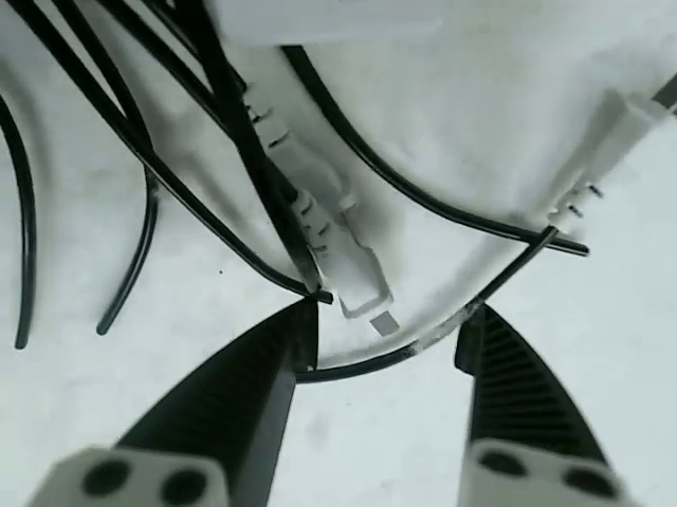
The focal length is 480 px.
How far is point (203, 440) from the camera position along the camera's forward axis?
0.084 metres

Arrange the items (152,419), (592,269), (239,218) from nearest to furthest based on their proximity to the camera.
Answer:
(152,419), (239,218), (592,269)

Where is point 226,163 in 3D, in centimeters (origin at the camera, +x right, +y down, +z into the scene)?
(-3.4, -2.5, 13.3)

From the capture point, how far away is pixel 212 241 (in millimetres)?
143

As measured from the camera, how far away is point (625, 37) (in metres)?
0.129

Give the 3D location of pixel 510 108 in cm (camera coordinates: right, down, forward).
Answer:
(4.5, -4.1, 13.4)

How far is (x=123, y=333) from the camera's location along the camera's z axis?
154mm

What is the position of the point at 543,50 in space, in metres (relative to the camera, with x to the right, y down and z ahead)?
(0.052, -0.055, 0.128)

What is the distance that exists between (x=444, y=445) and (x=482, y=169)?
0.113 metres

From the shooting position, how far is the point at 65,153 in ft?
0.422

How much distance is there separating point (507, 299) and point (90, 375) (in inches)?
5.62

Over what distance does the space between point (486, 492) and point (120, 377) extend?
134 mm

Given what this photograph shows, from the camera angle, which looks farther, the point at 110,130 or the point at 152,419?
the point at 110,130

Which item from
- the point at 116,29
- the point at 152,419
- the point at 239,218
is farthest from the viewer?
the point at 239,218

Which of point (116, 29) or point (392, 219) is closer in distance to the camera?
point (116, 29)

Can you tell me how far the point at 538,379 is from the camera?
9.7cm

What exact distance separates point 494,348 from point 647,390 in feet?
0.397

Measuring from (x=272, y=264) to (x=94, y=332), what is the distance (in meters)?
0.062

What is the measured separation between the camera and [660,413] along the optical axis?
0.195 metres

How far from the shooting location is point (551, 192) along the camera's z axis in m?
0.146

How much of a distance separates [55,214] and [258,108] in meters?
0.066

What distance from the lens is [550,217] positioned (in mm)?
142

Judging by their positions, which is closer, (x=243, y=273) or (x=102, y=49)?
(x=102, y=49)
